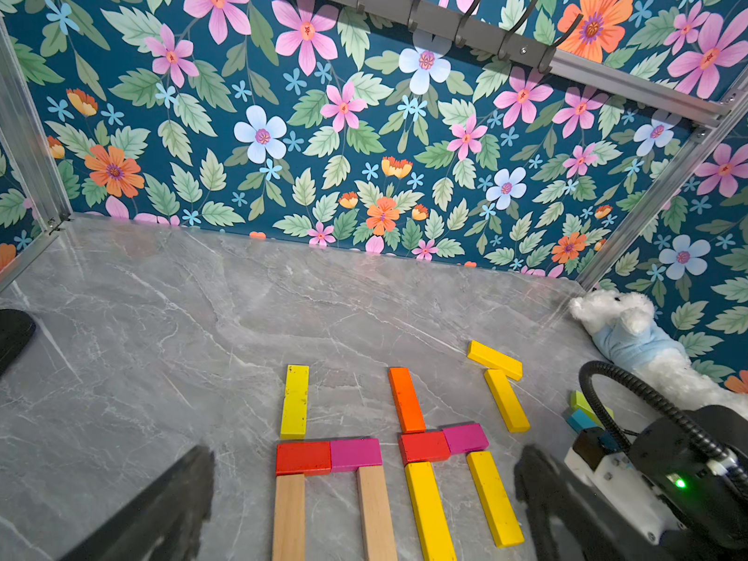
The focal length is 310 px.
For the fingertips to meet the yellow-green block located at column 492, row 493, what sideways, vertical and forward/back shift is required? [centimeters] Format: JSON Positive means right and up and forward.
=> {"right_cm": 14.3, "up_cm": -29.2, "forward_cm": 16.4}
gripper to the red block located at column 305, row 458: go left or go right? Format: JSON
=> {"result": "left"}
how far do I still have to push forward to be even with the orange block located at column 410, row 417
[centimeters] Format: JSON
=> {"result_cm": 23.5}
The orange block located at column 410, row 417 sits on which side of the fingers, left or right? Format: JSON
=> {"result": "right"}
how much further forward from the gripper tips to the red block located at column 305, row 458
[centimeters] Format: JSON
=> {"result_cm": 16.6}
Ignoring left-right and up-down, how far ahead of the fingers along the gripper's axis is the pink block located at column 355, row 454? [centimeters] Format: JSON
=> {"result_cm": 18.1}
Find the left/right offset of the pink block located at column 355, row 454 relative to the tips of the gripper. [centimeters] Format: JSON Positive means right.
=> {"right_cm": -2.1}
